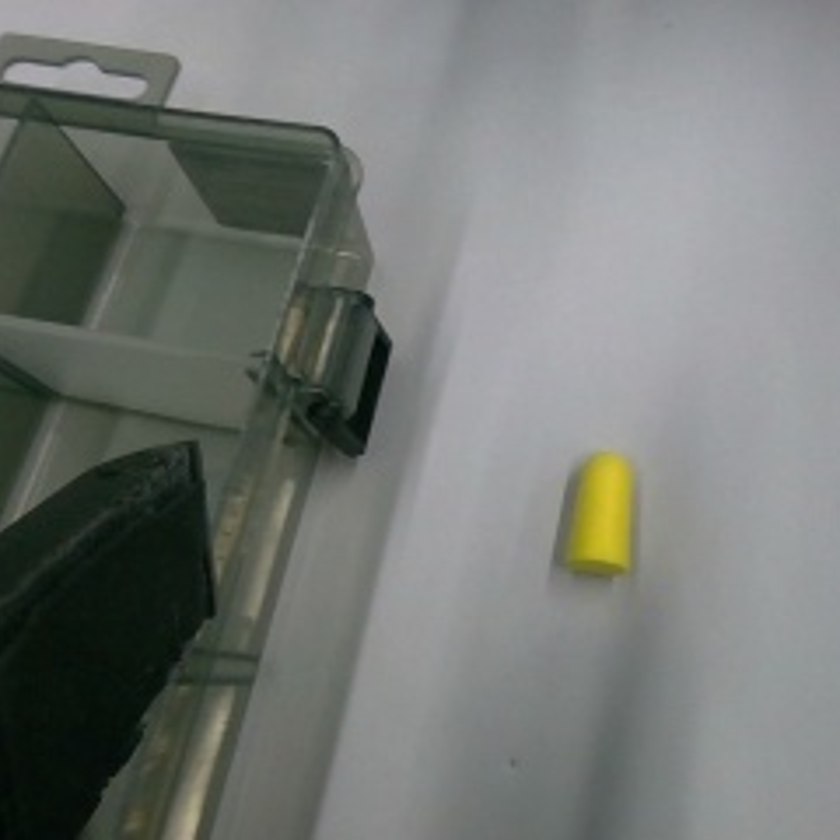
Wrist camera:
What sign is the yellow cylinder at (600,512)'s horizontal offset from centre if leftward counts as positive, positive or negative?
Negative

If the image is split into two equal columns numbered 0 and 1 from the right, which holds the yellow cylinder at (600,512), column 1 or column 0?
Column 0

